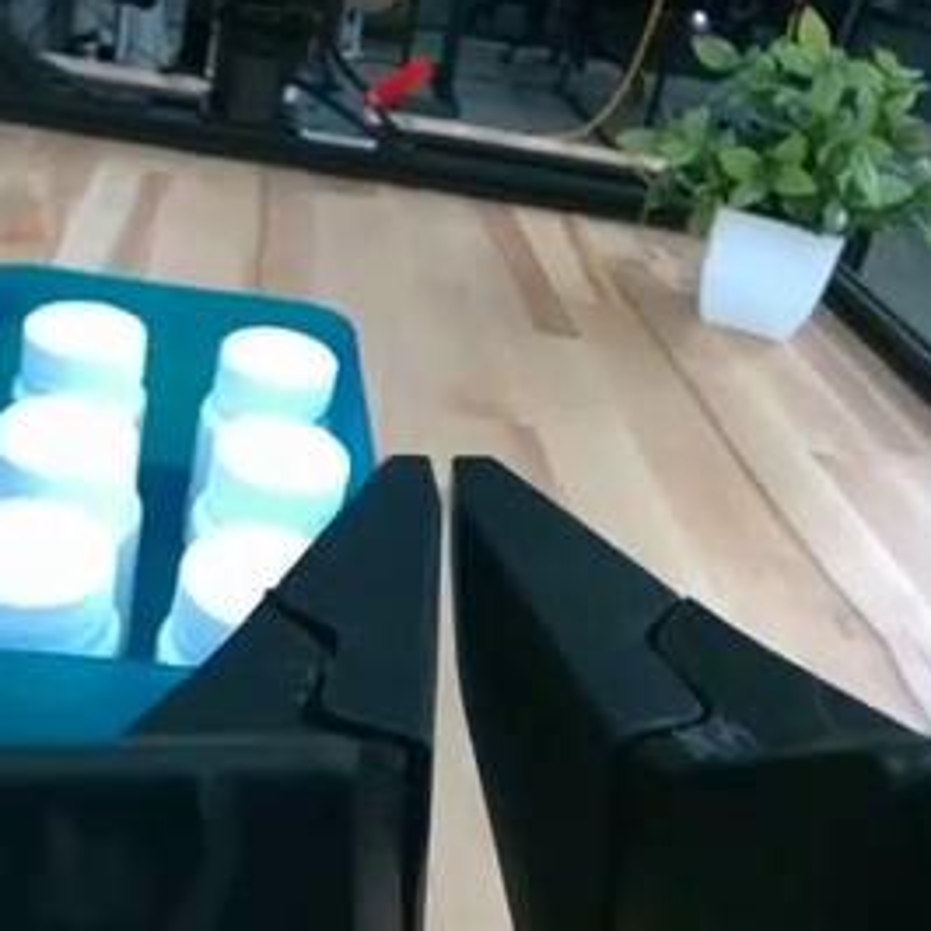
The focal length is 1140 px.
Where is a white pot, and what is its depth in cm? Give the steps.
Location: (771, 260)
Edge pixels: (706, 261), (820, 293)
Span in pixels = √((820 - 706)² + (293 - 261)²) = 118 px
Actual span ≈ 6.1 cm
Depth = focal length · actual span / span in pixels = 1140 · 6.1 / 118 = 58.9 cm
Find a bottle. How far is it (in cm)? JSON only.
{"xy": [26, 544], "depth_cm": 23.0}
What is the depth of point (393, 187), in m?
0.734
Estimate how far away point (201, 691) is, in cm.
6.4
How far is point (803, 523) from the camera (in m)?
0.451
